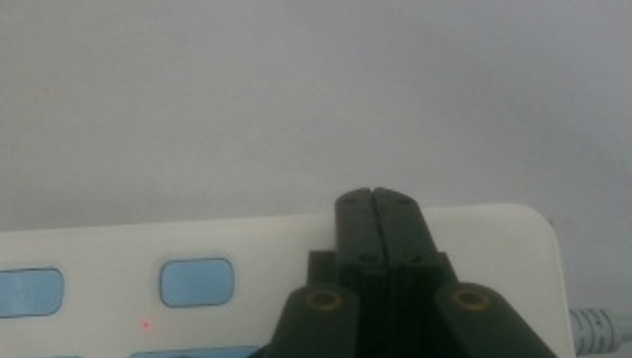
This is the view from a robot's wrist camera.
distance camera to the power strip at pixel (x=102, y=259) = 114 millimeters
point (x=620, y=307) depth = 139 millimeters
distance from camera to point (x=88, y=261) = 114 millimeters
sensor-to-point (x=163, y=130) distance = 153 millimeters
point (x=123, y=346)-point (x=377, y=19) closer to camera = point (x=123, y=346)
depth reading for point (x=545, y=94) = 154 millimeters
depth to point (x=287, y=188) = 149 millimeters
